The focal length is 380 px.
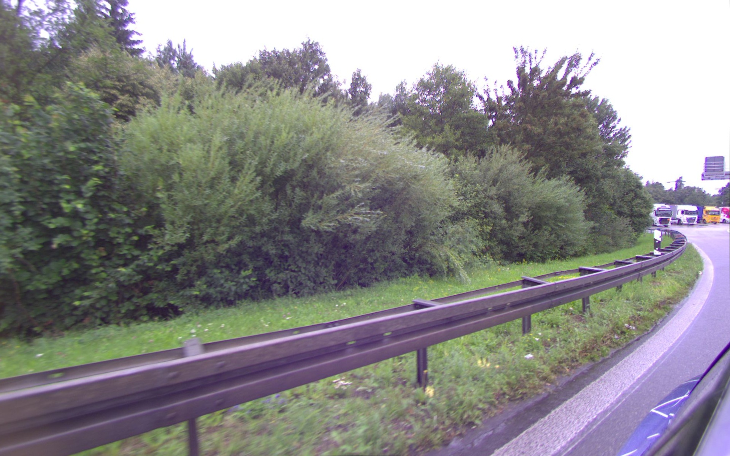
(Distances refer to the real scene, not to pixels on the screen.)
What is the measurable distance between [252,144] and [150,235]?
2.54 meters

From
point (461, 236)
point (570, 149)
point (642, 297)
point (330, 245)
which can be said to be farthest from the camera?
point (570, 149)

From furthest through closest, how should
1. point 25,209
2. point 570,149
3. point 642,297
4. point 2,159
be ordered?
point 570,149, point 642,297, point 25,209, point 2,159

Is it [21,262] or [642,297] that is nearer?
[21,262]

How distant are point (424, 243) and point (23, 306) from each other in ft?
29.3

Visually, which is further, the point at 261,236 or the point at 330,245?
the point at 330,245

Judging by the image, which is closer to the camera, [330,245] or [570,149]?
[330,245]

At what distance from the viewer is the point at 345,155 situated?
25.3ft

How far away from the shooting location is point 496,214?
14003 millimetres

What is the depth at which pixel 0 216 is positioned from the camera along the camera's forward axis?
4.92 metres

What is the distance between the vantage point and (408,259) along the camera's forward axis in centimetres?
1122

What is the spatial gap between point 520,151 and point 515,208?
4791 millimetres

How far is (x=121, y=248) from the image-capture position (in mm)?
6406

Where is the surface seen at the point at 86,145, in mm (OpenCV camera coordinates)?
(-4319, -1183, 5964)

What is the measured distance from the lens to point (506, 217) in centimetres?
1563

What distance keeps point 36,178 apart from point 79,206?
86 cm

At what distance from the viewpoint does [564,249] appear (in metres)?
17.6

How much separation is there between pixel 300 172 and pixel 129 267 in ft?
11.0

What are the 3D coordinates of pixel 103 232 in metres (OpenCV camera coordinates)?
(-4.31, 0.14, 6.35)

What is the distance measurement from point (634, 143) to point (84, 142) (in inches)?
1390

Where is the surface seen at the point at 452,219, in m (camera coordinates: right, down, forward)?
(3.24, -0.16, 13.28)

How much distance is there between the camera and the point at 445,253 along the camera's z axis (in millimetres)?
10039

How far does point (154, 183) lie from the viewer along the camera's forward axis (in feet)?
23.2
